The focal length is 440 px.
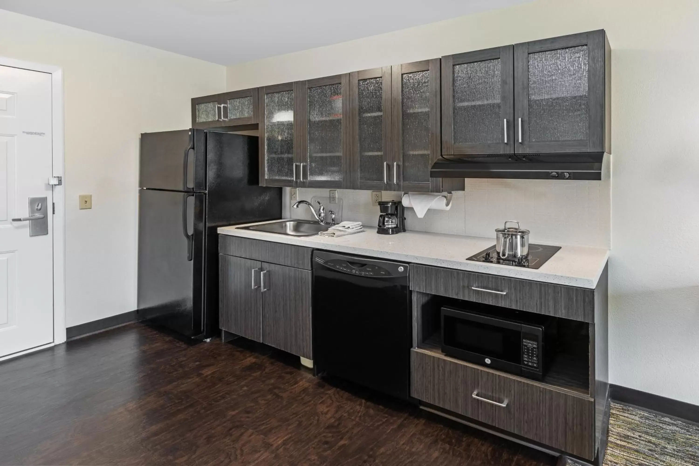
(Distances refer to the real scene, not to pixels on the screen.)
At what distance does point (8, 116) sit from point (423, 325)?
311 centimetres

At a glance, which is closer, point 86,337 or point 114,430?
point 114,430

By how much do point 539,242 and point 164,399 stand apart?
95.6 inches

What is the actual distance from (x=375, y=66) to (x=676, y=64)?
6.31ft

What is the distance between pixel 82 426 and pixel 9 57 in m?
2.51

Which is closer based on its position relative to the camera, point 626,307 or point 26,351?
point 626,307

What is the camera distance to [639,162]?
2408 millimetres

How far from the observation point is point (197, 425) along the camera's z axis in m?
2.32

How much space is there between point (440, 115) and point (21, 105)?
9.47 ft

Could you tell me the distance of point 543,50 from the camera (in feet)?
7.34

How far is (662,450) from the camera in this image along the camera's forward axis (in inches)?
83.7

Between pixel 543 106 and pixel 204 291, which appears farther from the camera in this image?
pixel 204 291

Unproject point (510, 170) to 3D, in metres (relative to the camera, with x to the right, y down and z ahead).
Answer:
(0.85, -0.33, 2.34)

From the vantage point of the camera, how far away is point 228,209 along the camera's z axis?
11.5ft

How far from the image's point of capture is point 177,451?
6.86 ft

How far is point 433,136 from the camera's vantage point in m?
2.64

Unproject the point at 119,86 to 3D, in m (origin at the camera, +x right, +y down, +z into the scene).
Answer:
(-1.90, -1.21, 3.64)

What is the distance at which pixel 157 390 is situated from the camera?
8.76ft

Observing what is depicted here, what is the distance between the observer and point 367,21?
309 centimetres

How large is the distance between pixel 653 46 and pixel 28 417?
153 inches

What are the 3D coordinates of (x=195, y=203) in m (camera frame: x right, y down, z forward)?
(-1.16, -0.22, 3.31)
